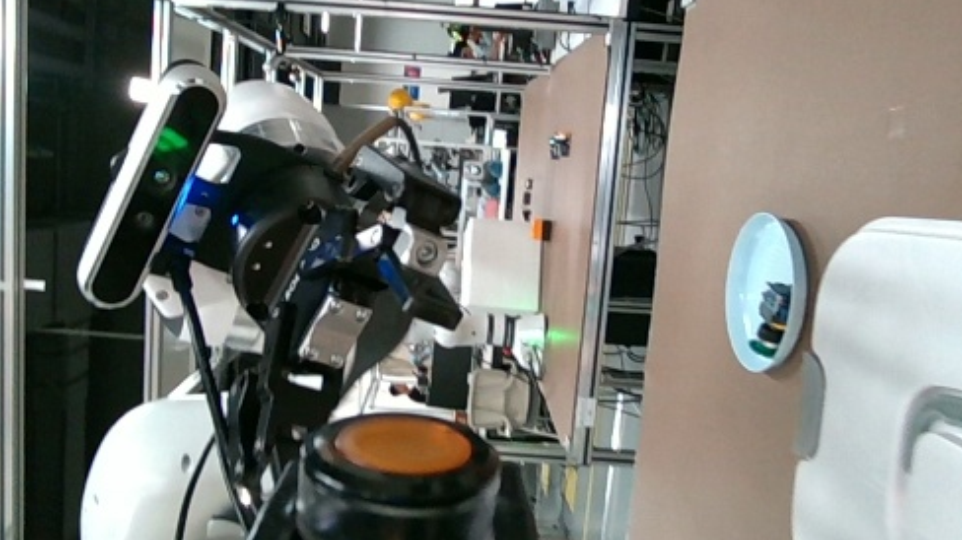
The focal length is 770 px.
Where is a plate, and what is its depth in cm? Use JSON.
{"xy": [767, 257], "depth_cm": 87.7}
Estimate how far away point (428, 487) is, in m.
0.126
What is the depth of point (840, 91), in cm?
77.3
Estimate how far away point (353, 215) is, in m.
0.327
